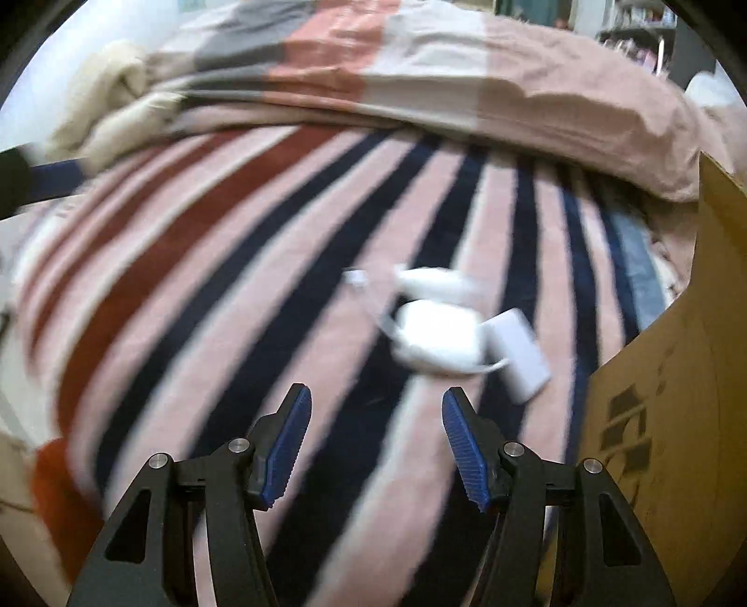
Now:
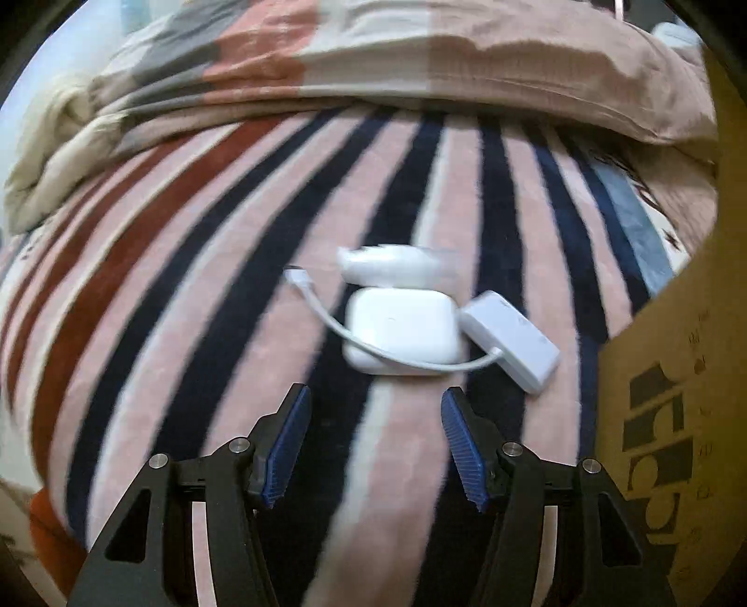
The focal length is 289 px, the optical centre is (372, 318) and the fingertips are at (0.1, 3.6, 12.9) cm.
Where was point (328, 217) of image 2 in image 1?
[384, 234]
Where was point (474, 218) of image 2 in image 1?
[503, 253]
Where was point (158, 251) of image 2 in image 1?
[221, 235]
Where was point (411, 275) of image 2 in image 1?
[449, 294]
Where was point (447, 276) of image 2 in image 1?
[477, 299]
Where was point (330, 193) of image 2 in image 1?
[385, 212]
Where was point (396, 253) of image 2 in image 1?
[438, 275]
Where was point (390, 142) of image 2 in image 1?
[437, 172]
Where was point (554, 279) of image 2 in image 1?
[562, 311]
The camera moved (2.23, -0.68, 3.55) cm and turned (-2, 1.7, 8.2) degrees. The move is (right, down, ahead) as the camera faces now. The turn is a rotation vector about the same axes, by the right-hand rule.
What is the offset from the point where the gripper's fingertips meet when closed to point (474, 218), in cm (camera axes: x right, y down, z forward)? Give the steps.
In image 1: (503, 253)
Lens distortion: small
With the camera's turn undone = (503, 253) rotated by (2, -1.7, -8.2) degrees = (483, 226)
Shift in x = 483 - 474 = 9 px, too small to triangulate
Depth by eye ≈ 18.2 cm
Right of the camera ≈ 7.1 cm
Down from the camera ≈ -6.9 cm
Offset = (right, down, depth) - fingertips = (7.1, -6.9, 18.2) - (0.1, 3.6, 12.9) = (7.0, -10.5, 5.3) cm
Between the fingers? no
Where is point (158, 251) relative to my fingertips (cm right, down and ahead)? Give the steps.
In image 1: (221, 235)
Lens distortion: too large to triangulate
Depth by eye ≈ 17.3 cm
Right of the camera ≈ -16.5 cm
Down from the camera ≈ -5.2 cm
Offset = (right, down, depth) - fingertips = (-16.5, -5.2, 17.3) - (0.1, 3.6, 12.9) = (-16.6, -8.8, 4.4) cm
Between the fingers? no
